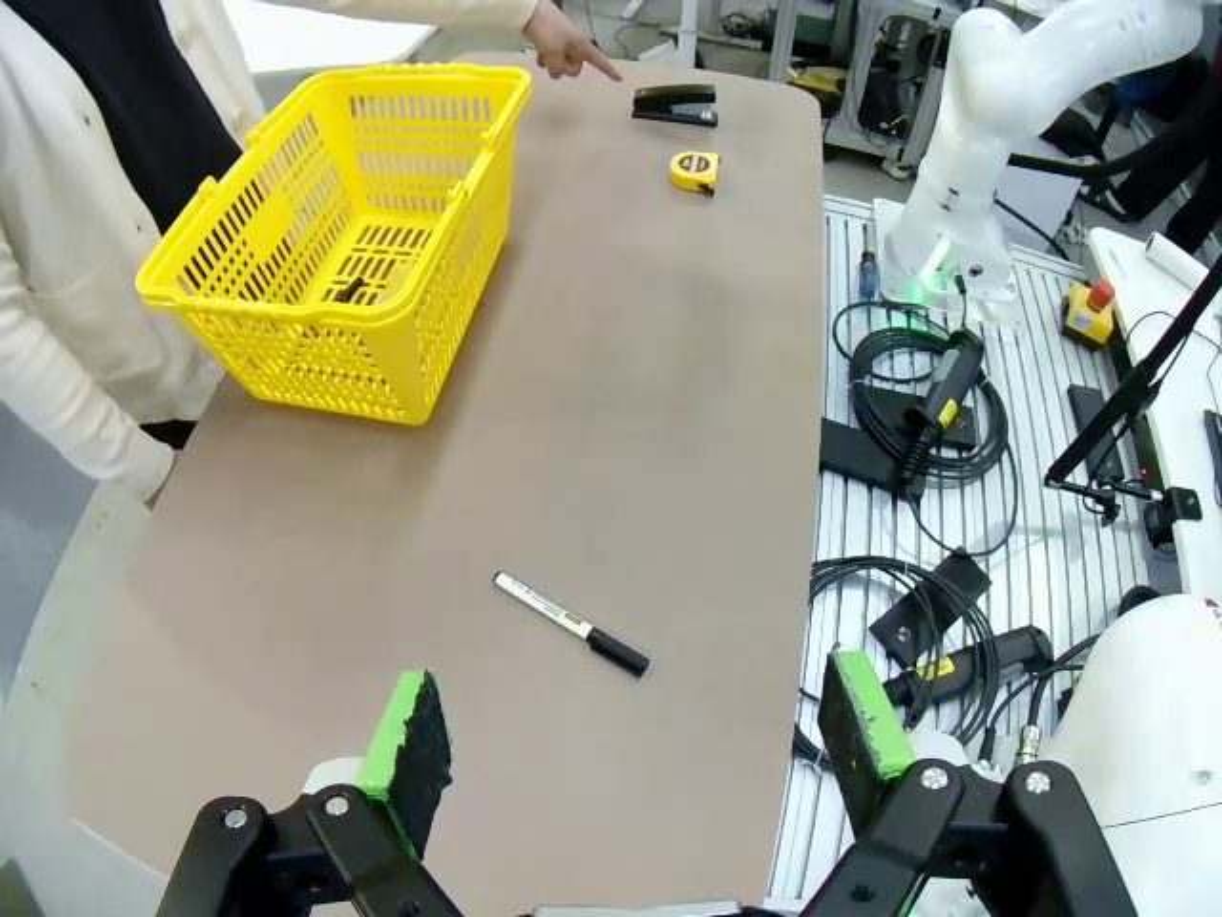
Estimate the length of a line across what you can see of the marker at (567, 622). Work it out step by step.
Physical size ~ 13.5 cm
Opposite edges: (495, 579), (644, 668)
Size in pixels = sqrt((644 - 495)**2 + (668 - 579)**2) = 174 px
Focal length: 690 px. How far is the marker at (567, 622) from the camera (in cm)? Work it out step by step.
Distance from the camera = focal length * physical size / size in pixels = 690 * 13.5 / 174 = 53.5 cm
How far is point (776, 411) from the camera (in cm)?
62.7
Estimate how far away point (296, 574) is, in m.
0.54
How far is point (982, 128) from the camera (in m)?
0.68
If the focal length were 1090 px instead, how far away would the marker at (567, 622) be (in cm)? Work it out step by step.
Distance from the camera = focal length * physical size / size in pixels = 1090 * 13.5 / 174 = 84.6 cm
